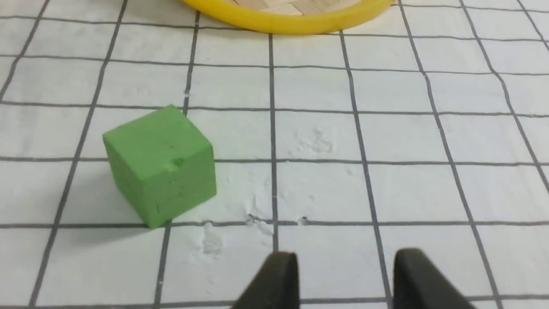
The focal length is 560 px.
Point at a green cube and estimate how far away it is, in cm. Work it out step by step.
Location: (160, 152)
Opposite edges: (140, 117), (186, 210)
Size in pixels = √((186 - 140)² + (210 - 117)²) = 104 px
Actual size ≈ 4.6 cm
Distance = focal length × actual size / size in pixels = 560 × 4.6 / 104 = 24.8 cm
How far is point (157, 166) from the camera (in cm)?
23.3
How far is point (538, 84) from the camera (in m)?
0.357
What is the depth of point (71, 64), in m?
0.327
